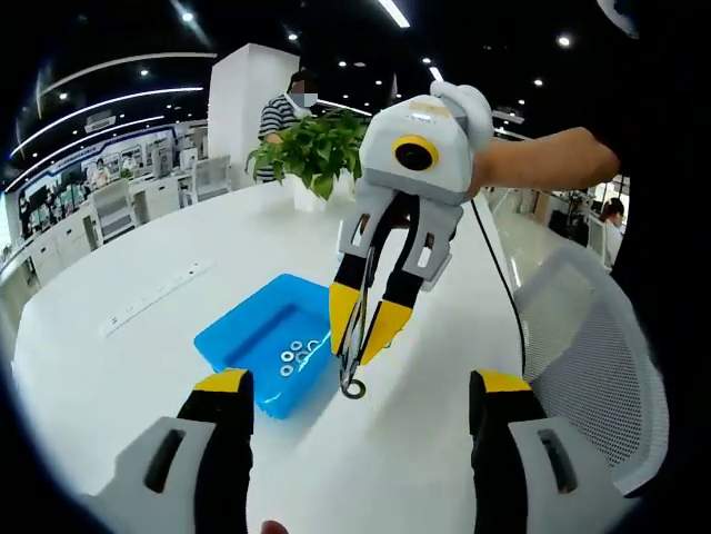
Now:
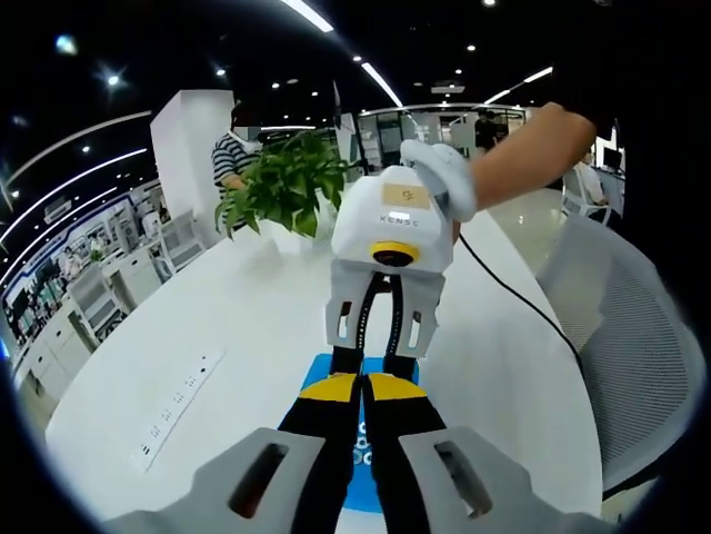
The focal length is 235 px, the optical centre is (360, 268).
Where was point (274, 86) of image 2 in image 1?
[341, 64]
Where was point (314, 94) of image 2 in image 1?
[378, 82]
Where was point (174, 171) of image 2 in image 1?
[224, 118]
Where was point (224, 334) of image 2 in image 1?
[221, 253]
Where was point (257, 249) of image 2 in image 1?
[276, 201]
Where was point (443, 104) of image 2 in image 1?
[500, 129]
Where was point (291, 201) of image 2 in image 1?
[316, 165]
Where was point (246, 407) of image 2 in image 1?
[211, 306]
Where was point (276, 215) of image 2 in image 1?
[298, 170]
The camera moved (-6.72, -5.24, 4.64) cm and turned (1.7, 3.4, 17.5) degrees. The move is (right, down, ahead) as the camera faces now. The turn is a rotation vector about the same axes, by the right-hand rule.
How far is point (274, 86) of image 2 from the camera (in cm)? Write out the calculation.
In image 1: (341, 64)
Lens distortion: too large to triangulate
Depth ≈ 308.1 cm
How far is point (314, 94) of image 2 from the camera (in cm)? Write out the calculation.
In image 1: (378, 82)
Lens distortion: too large to triangulate
Depth ≈ 372.4 cm
